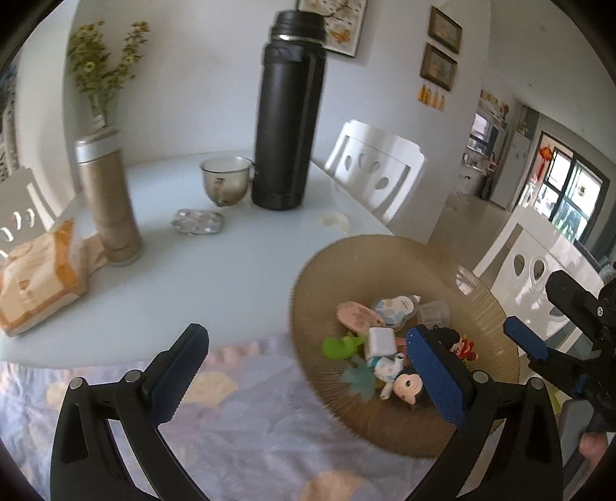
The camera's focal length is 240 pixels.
deeper object, the patterned cloth at x=250, y=424 vs the white cube at x=380, y=341: white cube
real distance the white table at x=231, y=266 to the patterned cloth at x=250, y=424 (mm): 215
distance between the tall black flask at x=289, y=116 and the white cube at x=380, y=341 (mm): 349
further back: the surface at x=368, y=81 or the surface at x=355, y=347: surface at x=368, y=81
nearer the camera, the white table at x=231, y=266 or the green toy at x=341, y=345: green toy
depth at the black-haired doll at x=410, y=387 (mm): 163
